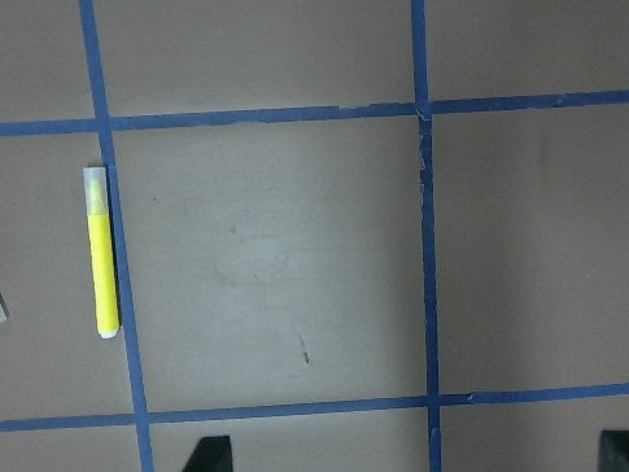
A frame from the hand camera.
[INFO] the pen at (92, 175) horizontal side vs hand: Left
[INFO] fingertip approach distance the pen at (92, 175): 29.9 centimeters
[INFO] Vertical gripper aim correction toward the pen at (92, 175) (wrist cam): Up
